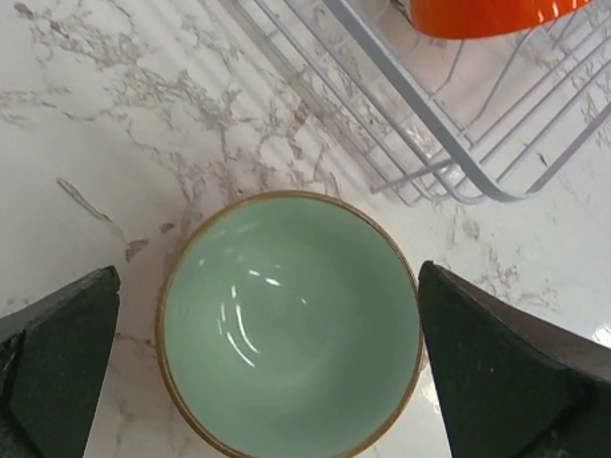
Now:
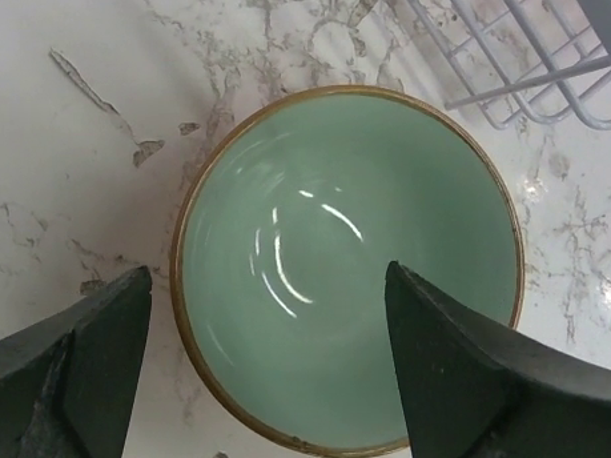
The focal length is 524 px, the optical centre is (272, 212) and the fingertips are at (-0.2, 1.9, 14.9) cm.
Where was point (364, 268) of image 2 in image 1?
[309, 326]
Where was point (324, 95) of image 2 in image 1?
[264, 198]
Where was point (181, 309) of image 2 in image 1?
[165, 365]
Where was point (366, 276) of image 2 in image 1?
[311, 332]
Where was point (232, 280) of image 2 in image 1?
[204, 341]
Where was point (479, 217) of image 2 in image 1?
[388, 279]
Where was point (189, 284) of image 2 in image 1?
[171, 346]
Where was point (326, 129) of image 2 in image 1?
[266, 223]
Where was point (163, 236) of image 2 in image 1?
[150, 314]
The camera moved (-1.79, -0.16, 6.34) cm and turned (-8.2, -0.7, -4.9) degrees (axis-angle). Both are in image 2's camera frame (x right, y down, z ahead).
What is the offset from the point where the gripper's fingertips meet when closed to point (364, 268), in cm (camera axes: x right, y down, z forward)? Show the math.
Match in image 1: (309, 326)
Lens distortion: small
Without the rotation = (309, 326) rotated by (8.2, 0.7, 4.9) degrees = (308, 252)
Disparity in x = 308 - 364 = -56 px
Pixels from centre = 308 - 272 = 36 px
Depth = (focal length * move right - pixels from centre * move ahead) / disparity = (524 * (-1.79) - 36 * 6.34) / (-56) = (-937.96 - 228.24) / (-56) = -1166.2 / (-56) = 20.8 cm
Right of the camera = (x - centre x) * depth / focal length = (364 - 272) * 20.8 / 524 = 3.7 cm
Down from the camera = (y - centre y) * depth / focal length = (268 - 212) * 20.8 / 524 = 2.2 cm
From the fingertips = (right, down, depth) - fingertips = (3.7, 2.2, 20.8) - (-0.2, 1.9, 14.9) = (3.9, 0.3, 5.9) cm
Is that point where the fingertips would close? no
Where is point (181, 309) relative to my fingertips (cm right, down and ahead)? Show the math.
Match in image 1: (165, 365)
Lens distortion: small
Without the rotation = (165, 365) rotated by (8.2, 0.7, 4.9) degrees = (166, 277)
Disparity in y = 277 - 309 = -32 px
Pixels from centre = 277 - 212 = 65 px
Depth = (focal length * move down - pixels from centre * move ahead) / disparity = (524 * (-0.16) - 65 * 6.34) / (-32) = (-83.84 - 412.1) / (-32) = -495.94 / (-32) = 15.5 cm
Right of the camera = (x - centre x) * depth / focal length = (181 - 272) * 15.5 / 524 = -2.7 cm
Down from the camera = (y - centre y) * depth / focal length = (309 - 212) * 15.5 / 524 = 2.9 cm
From the fingertips = (right, down, depth) - fingertips = (-2.7, 2.9, 15.5) - (-0.2, 1.9, 14.9) = (-2.5, 1.0, 0.6) cm
Is that point where the fingertips would close? maybe
